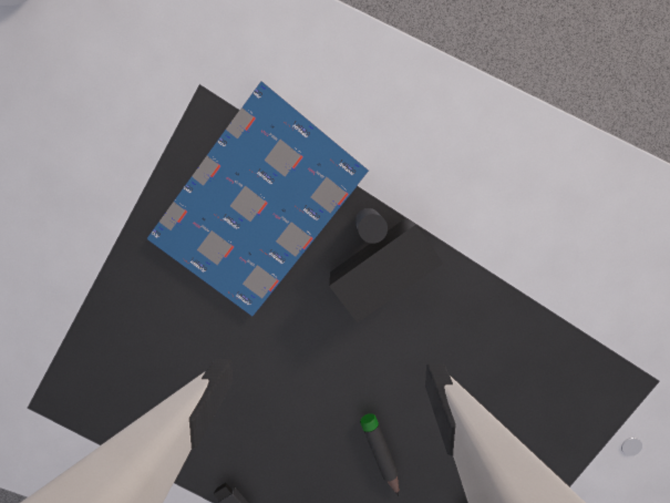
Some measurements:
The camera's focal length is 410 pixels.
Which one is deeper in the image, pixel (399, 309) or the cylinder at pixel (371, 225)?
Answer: pixel (399, 309)
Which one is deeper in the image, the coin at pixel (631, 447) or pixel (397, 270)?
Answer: the coin at pixel (631, 447)
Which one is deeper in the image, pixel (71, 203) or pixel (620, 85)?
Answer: pixel (620, 85)
